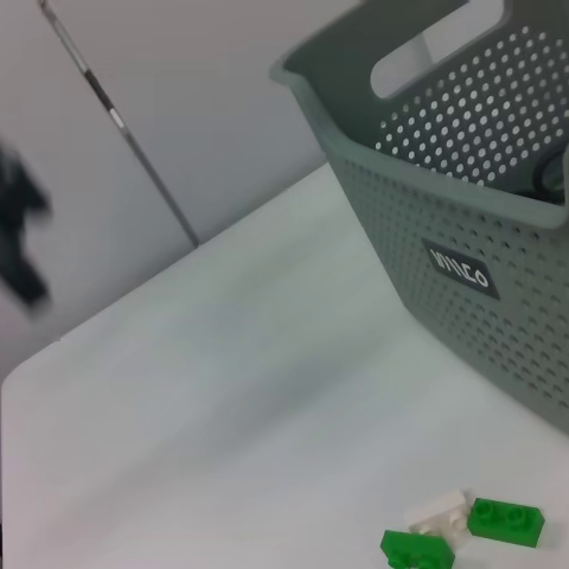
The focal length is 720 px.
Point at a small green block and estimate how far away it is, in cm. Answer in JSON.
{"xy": [494, 520], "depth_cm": 33.7}
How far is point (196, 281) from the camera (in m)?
0.714
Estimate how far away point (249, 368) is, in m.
0.549
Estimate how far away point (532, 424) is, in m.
0.381
